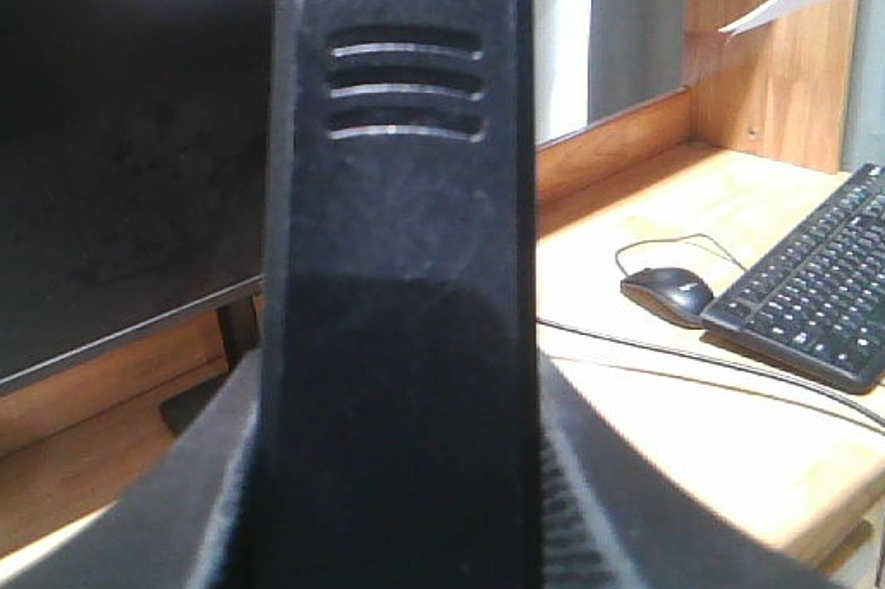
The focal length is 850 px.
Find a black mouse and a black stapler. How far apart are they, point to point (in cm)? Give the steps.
Black mouse: pixel (667, 289), depth ~ 85.5 cm
Black stapler: pixel (397, 265), depth ~ 8.9 cm
Difference across the image ~ 29.6 cm
Depth difference = 85.5 - 8.9 = 76.6 cm
Distance = sqrt(difference across the image**2 + depth difference**2) = sqrt(29.6**2 + 76.6**2) = 82.1 cm
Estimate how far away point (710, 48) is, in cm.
121.7
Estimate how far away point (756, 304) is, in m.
0.816
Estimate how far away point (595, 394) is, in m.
0.757
